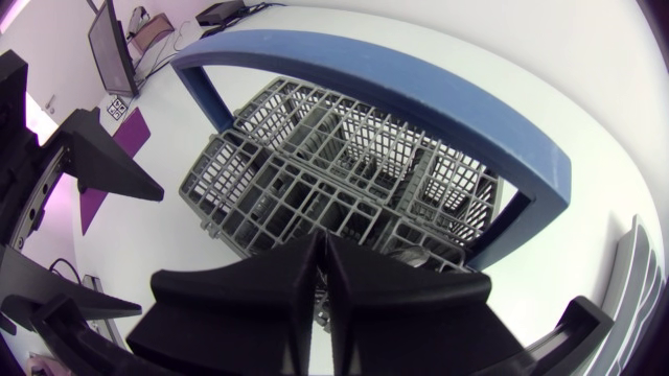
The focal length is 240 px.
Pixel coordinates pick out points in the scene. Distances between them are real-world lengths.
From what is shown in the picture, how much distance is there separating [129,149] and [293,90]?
0.522 meters

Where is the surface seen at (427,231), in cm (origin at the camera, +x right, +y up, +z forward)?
(5.8, -3.1, 12.3)

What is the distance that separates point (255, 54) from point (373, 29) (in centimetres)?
49.3

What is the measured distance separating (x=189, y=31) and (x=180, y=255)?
3.286ft

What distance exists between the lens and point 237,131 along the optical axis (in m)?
0.194

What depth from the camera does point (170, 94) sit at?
0.517 meters

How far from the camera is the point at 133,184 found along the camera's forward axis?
0.115 metres

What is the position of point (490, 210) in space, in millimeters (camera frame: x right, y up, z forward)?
(105, -22, 123)

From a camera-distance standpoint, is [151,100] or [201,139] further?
[151,100]

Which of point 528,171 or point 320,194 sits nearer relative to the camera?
point 528,171

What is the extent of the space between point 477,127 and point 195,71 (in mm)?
165

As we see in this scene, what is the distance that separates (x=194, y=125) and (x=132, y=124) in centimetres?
31.6

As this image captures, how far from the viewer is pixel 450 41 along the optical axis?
389 millimetres

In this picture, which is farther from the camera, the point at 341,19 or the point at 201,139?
the point at 341,19

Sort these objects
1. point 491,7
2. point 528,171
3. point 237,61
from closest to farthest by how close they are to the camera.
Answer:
point 528,171 < point 237,61 < point 491,7

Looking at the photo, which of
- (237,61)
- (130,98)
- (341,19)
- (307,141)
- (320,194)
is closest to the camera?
(237,61)

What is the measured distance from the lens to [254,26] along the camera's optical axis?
1.957ft

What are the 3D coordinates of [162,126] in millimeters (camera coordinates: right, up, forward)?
(-373, 113, 447)

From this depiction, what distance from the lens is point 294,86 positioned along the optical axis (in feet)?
0.688

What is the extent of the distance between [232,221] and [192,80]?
10.4 cm

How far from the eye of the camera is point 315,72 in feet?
0.208

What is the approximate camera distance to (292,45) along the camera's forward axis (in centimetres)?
6.6

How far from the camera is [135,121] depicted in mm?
509
